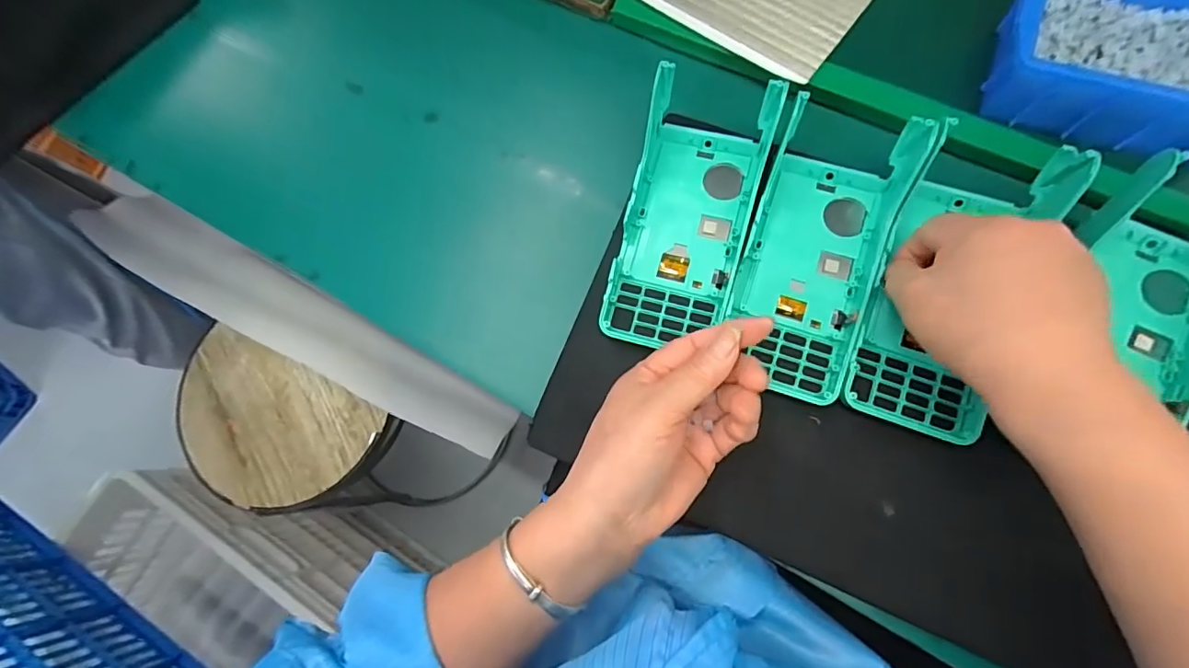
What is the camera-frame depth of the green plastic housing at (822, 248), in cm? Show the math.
Edges: (913, 118), (811, 404)
Physical size across the line of sight ≈ 17.8 cm
Size in the image = √((913 - 811)² + (404 - 118)²) = 304 px
Focal length ≈ 510 px
Distance = focal length × physical size / size in the image = 510 × 17.8 / 304 = 29.9 cm
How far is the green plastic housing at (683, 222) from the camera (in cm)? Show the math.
Edges: (674, 64), (611, 337)
Physical size across the line of sight ≈ 17.4 cm
Size in the image = √((674 - 611)² + (337 - 64)²) = 280 px
Distance = focal length × physical size / size in the image = 510 × 17.4 / 280 = 31.7 cm
